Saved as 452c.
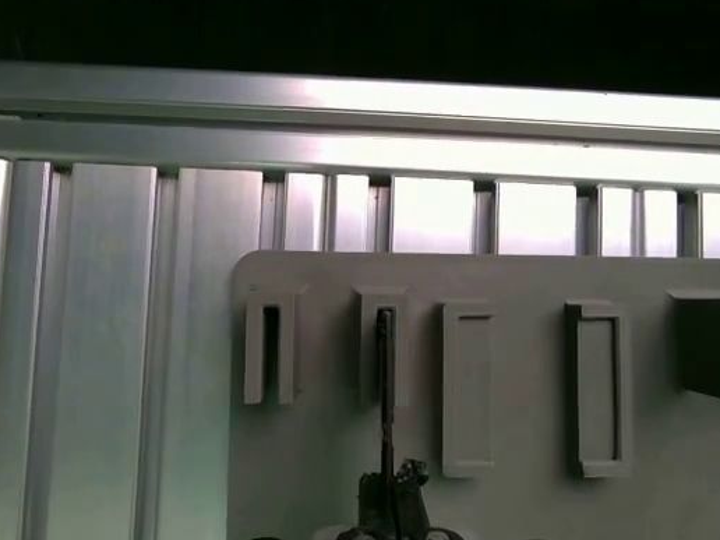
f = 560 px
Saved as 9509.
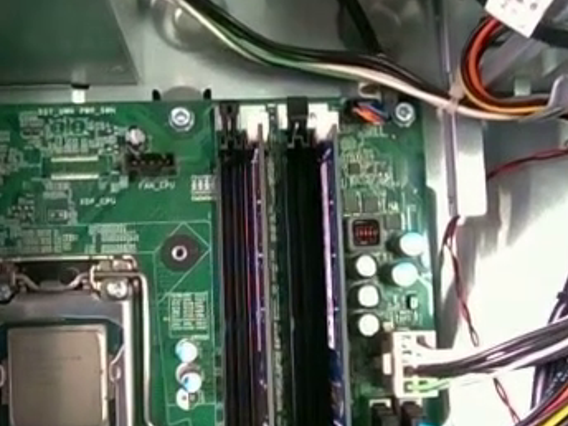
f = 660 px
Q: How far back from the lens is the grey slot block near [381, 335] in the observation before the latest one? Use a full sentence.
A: Seen from the camera, the grey slot block near [381, 335] in the observation before the latest one lies at a depth of 0.174 meters.
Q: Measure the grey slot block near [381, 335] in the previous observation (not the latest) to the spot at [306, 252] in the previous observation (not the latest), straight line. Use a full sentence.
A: distance from the grey slot block near [381, 335] in the previous observation (not the latest) to the spot at [306, 252] in the previous observation (not the latest) is roughly 0.043 meters
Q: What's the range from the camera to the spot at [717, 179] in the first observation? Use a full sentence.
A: The camera is separated from the spot at [717, 179] in the first observation by 0.212 meters.
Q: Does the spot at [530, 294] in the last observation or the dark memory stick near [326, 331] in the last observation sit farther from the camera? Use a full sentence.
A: Out of the spot at [530, 294] in the last observation and the dark memory stick near [326, 331] in the last observation, the one further from the camera is the spot at [530, 294] in the last observation.
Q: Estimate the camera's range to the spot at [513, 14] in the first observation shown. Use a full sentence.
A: The estimated depth of the spot at [513, 14] in the first observation shown from the camera is 1.003 meters.
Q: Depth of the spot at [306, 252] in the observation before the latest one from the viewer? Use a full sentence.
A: From where the picture was taken, the spot at [306, 252] in the observation before the latest one is about 0.196 meters away.
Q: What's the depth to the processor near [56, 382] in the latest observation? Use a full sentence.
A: The camera sees the processor near [56, 382] in the latest observation at a depth of 0.192 meters.
